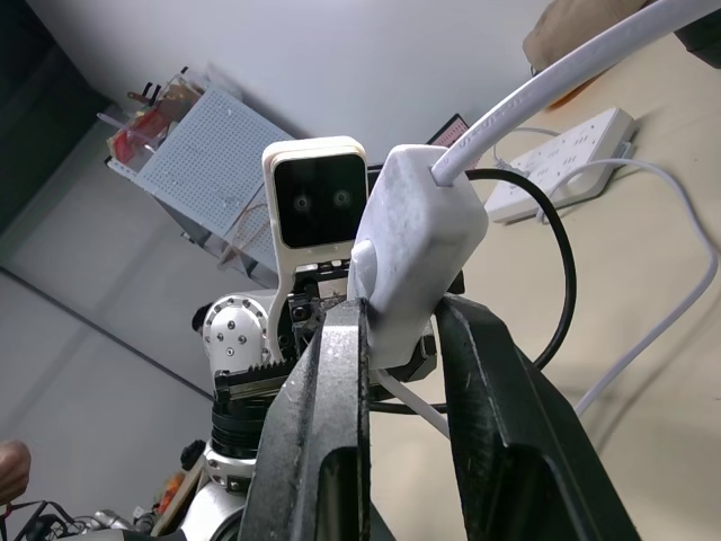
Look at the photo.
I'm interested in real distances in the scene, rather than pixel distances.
Straight-line distance, pixel (432, 207) to pixel (241, 442): 25.4 centimeters.
Of pixel (335, 337) and pixel (641, 124), the one nearer the lens is pixel (335, 337).
Taking depth into account, pixel (641, 124) and pixel (441, 275) are 41.7 centimeters apart.
Looking through the camera, pixel (453, 392) is about 7.9 centimeters away.
Between pixel (432, 207) and pixel (241, 442), the nearer to the camera turns out to be pixel (432, 207).
distance from pixel (643, 185) to pixel (335, 337) is roughly 35.6 centimeters
As for pixel (441, 275) and pixel (643, 185), the farther away is pixel (643, 185).
